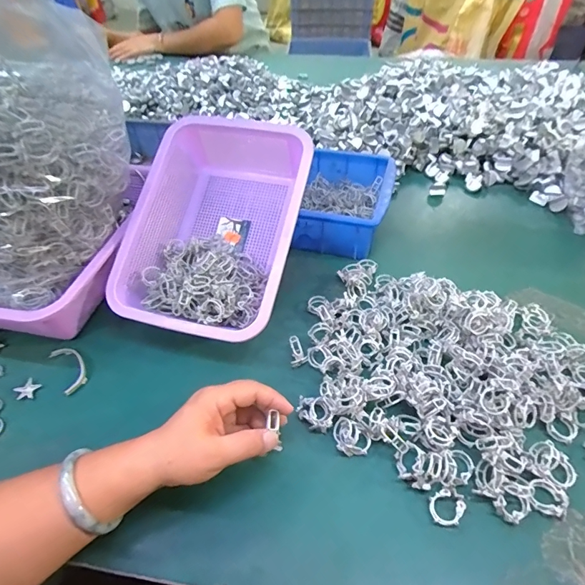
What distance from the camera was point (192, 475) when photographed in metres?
0.309

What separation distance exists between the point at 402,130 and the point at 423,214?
0.185 metres

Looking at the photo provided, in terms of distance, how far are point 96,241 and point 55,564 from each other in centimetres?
30.6

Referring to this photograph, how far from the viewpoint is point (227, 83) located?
0.832 metres

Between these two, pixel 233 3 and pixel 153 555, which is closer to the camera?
pixel 153 555

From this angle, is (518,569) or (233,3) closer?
(518,569)

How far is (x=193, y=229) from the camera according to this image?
535mm

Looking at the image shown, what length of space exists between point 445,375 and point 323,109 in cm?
62.7

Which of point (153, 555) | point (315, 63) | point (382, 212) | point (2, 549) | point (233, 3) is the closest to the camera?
point (2, 549)

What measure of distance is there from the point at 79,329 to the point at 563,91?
2.857 feet

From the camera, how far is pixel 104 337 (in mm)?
464

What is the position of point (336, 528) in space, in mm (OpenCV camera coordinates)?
(37, 199, 337)

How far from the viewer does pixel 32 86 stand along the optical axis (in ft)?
1.182

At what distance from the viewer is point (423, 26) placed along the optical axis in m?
2.138

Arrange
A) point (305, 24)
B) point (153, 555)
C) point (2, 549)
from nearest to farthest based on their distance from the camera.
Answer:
point (2, 549)
point (153, 555)
point (305, 24)

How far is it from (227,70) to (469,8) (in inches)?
59.96

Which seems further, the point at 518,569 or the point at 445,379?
the point at 445,379

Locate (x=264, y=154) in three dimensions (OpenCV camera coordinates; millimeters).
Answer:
(-36, -180, 521)

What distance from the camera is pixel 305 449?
0.375 m

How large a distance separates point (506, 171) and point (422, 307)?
1.224 feet

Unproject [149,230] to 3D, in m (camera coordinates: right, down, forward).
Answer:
(-0.173, -0.075, 0.481)

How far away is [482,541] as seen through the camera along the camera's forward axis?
32.4 centimetres

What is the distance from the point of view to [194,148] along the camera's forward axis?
0.511 m
